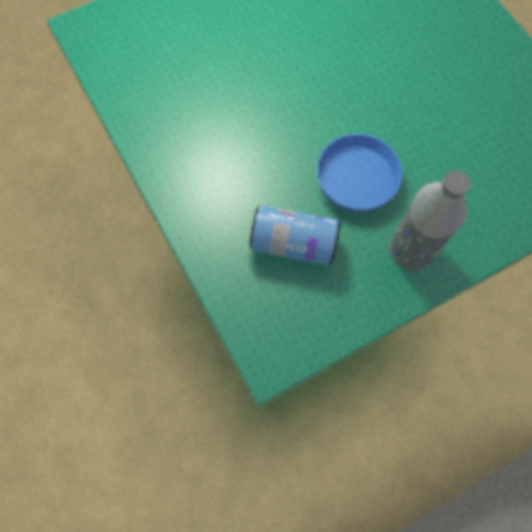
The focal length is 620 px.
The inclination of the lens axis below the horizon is 69°.
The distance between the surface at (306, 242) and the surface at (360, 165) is 18.6 centimeters.
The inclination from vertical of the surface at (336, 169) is 89°.
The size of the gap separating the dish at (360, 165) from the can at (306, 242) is 3.0 centimeters.
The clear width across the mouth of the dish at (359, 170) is 12.4 centimeters.
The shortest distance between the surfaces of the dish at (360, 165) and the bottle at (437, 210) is 4.2 centimeters.
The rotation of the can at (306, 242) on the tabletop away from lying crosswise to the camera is 11°.
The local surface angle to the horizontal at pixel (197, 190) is 0°.
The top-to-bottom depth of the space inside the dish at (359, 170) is 2.5 centimeters.
